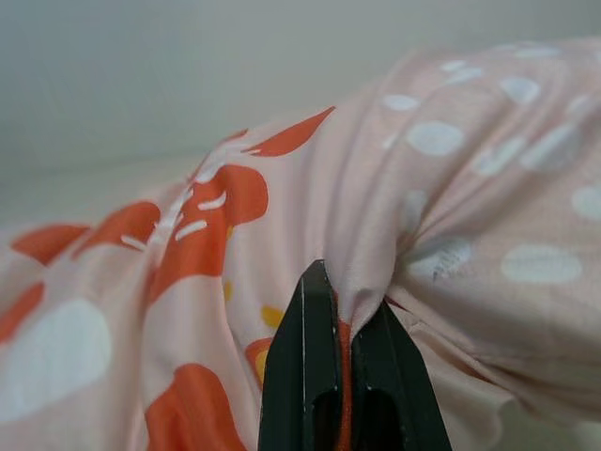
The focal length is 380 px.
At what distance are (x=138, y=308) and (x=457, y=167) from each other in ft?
0.365

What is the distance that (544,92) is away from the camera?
11.0 cm

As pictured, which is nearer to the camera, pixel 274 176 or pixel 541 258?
pixel 541 258

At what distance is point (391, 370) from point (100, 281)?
11.0 cm

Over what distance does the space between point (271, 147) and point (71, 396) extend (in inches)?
4.39

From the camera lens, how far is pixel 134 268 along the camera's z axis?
0.146m

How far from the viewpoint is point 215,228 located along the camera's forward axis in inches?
5.59

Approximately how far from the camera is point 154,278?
5.57 inches

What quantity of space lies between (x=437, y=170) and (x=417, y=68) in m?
0.068

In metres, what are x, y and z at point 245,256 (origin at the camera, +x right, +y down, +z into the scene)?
(-0.017, 0.011, 0.118)

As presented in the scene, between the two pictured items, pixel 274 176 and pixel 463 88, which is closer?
pixel 463 88

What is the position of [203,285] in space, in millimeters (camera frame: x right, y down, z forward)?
(-32, 21, 124)

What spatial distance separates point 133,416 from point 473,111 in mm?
128

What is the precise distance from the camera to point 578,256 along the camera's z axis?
0.091m

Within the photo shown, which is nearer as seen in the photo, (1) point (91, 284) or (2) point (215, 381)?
(2) point (215, 381)

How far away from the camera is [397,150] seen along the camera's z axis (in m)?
0.100

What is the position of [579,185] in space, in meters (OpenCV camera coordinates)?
(0.073, -0.009, 0.099)

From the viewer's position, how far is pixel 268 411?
0.217 ft

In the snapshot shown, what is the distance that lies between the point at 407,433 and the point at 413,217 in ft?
0.161

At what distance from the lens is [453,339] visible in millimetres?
103

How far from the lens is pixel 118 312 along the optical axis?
12.7 cm

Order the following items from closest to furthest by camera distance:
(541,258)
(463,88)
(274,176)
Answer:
(541,258), (463,88), (274,176)

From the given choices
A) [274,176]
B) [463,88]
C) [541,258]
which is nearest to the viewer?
[541,258]
